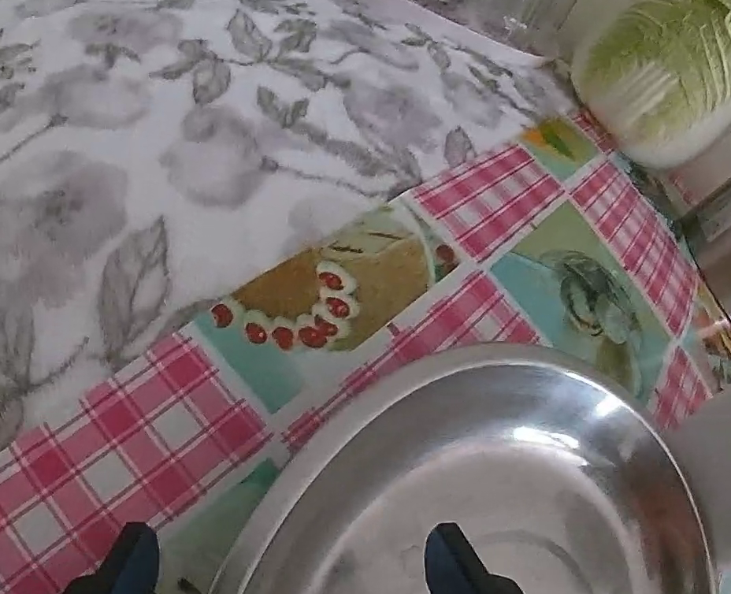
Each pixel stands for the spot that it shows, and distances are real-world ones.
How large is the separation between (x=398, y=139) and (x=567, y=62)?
0.31 meters

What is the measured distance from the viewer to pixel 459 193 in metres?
0.24

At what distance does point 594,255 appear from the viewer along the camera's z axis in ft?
0.89

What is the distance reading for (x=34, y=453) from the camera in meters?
0.11

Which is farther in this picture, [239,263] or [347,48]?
[347,48]

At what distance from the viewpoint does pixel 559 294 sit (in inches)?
9.33

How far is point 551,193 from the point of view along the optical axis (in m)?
0.29

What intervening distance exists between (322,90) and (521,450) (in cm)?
20.4

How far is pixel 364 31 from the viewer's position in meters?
0.32

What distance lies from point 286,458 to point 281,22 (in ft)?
0.91

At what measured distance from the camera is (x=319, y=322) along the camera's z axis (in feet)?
0.56

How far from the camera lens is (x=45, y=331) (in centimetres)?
13.1

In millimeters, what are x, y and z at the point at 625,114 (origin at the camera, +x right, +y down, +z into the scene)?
(224, -166, 352)

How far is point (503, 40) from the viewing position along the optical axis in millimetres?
389

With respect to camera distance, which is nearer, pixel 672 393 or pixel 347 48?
pixel 672 393

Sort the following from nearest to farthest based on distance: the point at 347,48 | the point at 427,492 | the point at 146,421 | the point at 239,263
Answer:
the point at 146,421 → the point at 427,492 → the point at 239,263 → the point at 347,48

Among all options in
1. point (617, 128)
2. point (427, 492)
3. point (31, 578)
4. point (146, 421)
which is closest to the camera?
point (31, 578)

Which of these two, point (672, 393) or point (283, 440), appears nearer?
point (283, 440)

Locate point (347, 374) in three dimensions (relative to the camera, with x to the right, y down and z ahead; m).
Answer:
(-0.006, 0.027, 0.164)

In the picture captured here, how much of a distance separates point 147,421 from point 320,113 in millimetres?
176

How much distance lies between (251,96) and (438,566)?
0.22 m

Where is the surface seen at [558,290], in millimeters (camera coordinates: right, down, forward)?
(100, -7, 238)

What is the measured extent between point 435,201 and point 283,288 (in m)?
0.10
